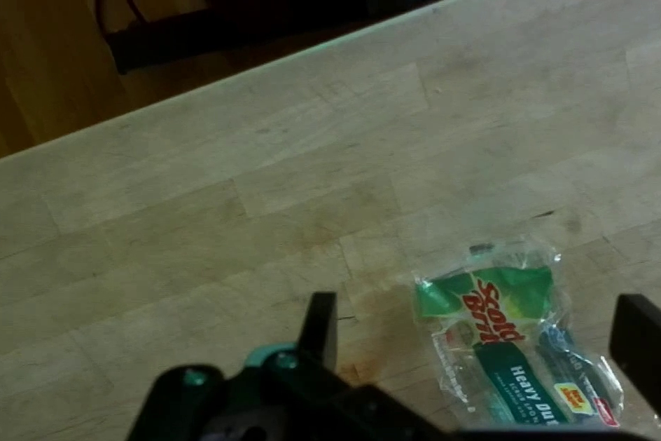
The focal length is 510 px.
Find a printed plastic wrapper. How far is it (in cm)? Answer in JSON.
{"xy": [519, 379], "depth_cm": 26.0}
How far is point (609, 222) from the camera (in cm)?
26.6
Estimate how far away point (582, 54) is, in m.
0.246
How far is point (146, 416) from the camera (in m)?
0.096
